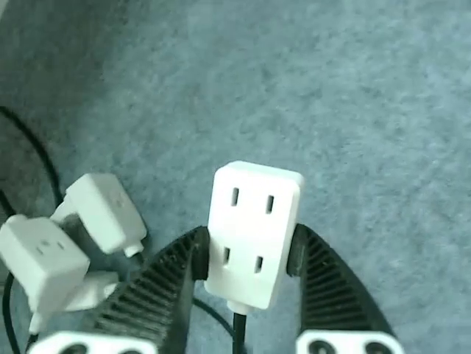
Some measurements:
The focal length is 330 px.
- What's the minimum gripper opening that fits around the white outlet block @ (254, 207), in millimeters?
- 30mm.
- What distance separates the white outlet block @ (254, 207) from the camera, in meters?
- 0.118m.
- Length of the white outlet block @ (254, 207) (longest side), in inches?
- 2.0in.
